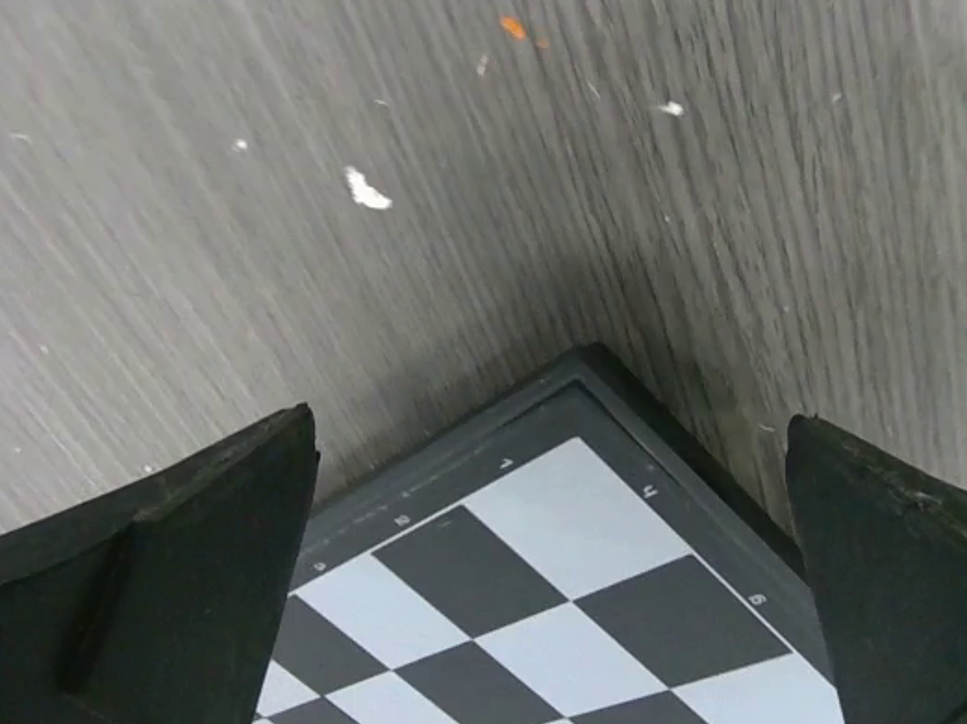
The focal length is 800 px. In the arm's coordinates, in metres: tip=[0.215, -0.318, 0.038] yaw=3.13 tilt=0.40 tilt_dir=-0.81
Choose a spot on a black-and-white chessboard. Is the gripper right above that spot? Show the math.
Black-and-white chessboard: pixel (549, 623)
Spot straight below the gripper: (552, 421)
Gap right in the image ≈ -0.002 m
Gap up in the image ≈ -0.063 m
Image right, in the arm's axes = (cos(yaw), sin(yaw)) = (cos(3.13), sin(3.13)) = (-1.000, 0.012)
Image up, in the arm's axes = (-sin(yaw), cos(yaw)) = (-0.012, -1.000)
Move = gap right × image right + gap up × image up = -0.002 × (-1.000, 0.012) + (-0.063) × (-0.012, -1.000) = (0.003, 0.063) m
New position = tip + move = (0.215, -0.318) + (0.003, 0.063) = (0.218, -0.255) m
Distance to move = √(0.003² + 0.063²) = 0.063 m
Lined up (within 0.02 m)? 0.063 ≥ 0.02, so no
